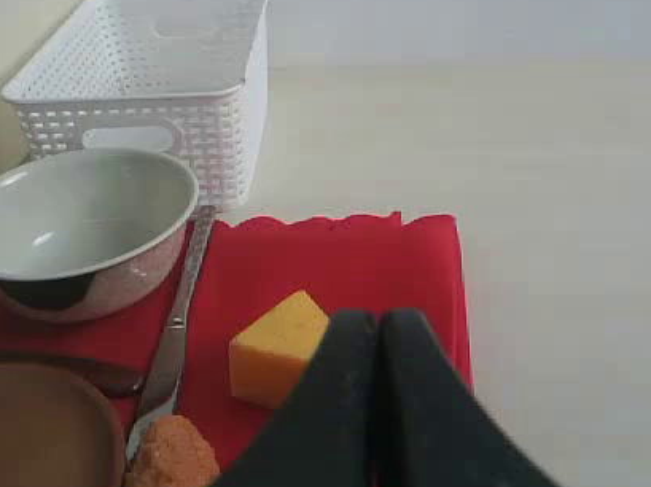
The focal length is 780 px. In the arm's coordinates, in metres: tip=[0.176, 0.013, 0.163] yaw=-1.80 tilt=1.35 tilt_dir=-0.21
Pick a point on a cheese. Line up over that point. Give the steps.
Cheese: pixel (277, 347)
Where the gripper would land: below the image
Offset right in the image ~ -0.049 m
Offset up in the image ~ 0.157 m
Image right, in the arm's axes = (cos(yaw), sin(yaw)) = (cos(-1.80), sin(-1.80)) = (-0.227, -0.974)
Image up, in the arm's axes = (-sin(yaw), cos(yaw)) = (0.974, -0.227)
Move = offset right * image right + offset up * image up = -0.049 * (-0.227, -0.974) + 0.157 * (0.974, -0.227) = (0.164, 0.012) m
New position = tip + move = (0.176, 0.013) + (0.164, 0.012) = (0.340, 0.025) m
Length of the move = sqrt(0.164**2 + 0.012**2) = 0.164 m
Lined up before the move (within 0.02 m)? 0.164 >= 0.02, so no
